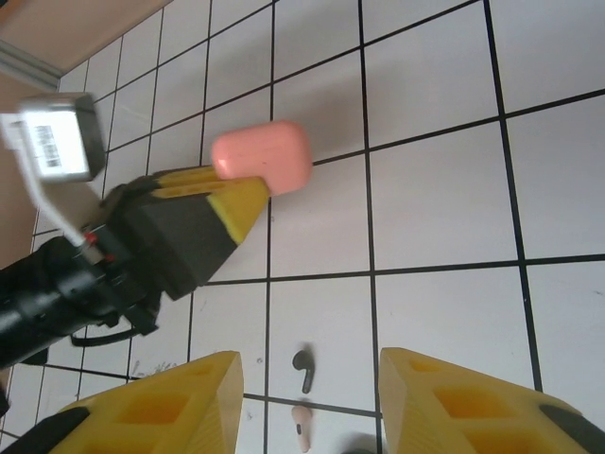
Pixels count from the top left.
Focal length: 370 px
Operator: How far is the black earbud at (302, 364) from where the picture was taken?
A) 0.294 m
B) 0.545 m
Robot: A) 0.294 m
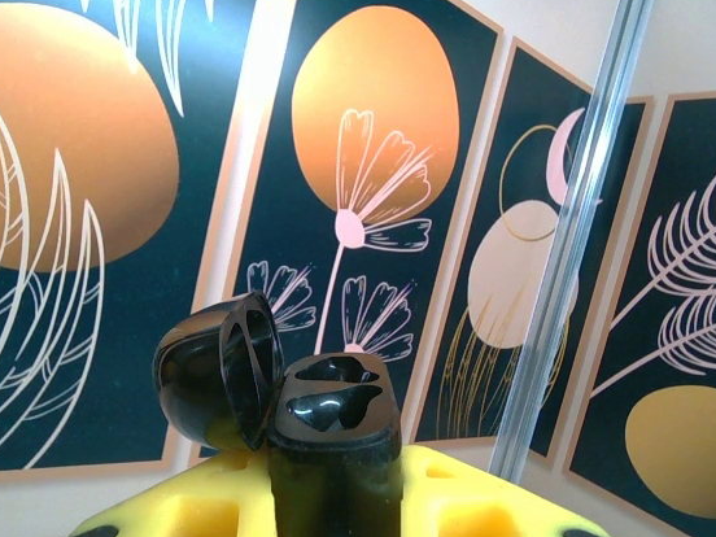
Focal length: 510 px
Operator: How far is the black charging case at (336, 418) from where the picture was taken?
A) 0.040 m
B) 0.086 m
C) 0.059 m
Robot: B) 0.086 m
